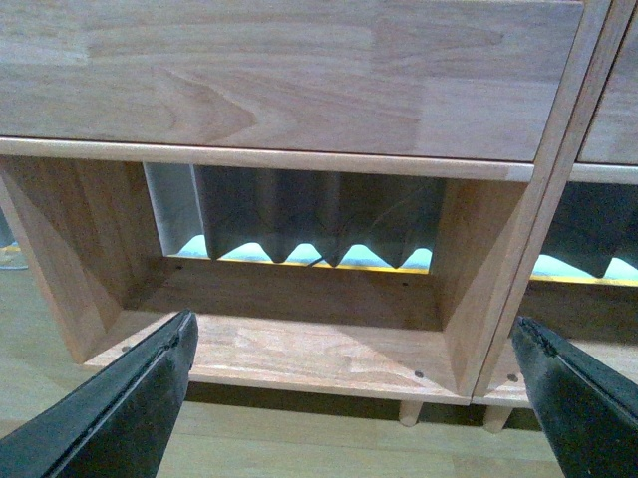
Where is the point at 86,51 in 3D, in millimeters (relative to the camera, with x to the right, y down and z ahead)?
(-213, -177, 360)

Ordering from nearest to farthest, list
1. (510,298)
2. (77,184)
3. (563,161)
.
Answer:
1. (563,161)
2. (510,298)
3. (77,184)

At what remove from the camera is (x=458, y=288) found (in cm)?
58.1

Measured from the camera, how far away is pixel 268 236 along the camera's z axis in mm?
838

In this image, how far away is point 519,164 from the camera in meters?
0.375

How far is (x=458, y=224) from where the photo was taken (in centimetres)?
58.9

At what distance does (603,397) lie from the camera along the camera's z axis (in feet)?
0.240

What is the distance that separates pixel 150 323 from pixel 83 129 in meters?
0.368

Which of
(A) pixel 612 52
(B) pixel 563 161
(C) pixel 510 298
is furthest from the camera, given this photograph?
(C) pixel 510 298

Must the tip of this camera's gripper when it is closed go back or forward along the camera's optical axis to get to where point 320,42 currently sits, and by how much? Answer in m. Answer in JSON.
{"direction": "forward", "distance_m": 0.234}

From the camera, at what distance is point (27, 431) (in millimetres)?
62

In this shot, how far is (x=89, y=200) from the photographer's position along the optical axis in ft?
1.869

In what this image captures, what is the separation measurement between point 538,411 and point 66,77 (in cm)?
45.1

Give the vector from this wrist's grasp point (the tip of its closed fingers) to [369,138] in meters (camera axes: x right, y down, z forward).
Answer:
(0.039, -0.121, 0.273)

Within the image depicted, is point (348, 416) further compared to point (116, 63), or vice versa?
point (348, 416)

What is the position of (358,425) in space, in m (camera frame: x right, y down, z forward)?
(0.067, 0.306, 0.668)

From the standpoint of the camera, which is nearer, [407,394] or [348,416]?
[407,394]

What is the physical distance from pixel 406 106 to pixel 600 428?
327mm

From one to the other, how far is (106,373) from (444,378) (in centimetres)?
57.1

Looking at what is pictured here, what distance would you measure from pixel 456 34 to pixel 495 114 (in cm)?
8.0

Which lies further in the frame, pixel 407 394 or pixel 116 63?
pixel 407 394

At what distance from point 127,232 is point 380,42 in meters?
0.551

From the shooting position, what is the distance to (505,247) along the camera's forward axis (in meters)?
0.430

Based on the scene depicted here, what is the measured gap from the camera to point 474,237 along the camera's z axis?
0.519 meters

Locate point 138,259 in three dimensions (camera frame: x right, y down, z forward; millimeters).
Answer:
(-338, 28, 742)

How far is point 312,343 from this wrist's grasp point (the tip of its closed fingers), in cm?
55.4

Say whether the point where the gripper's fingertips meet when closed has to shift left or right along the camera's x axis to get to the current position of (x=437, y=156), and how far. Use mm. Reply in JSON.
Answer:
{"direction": "right", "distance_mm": 105}
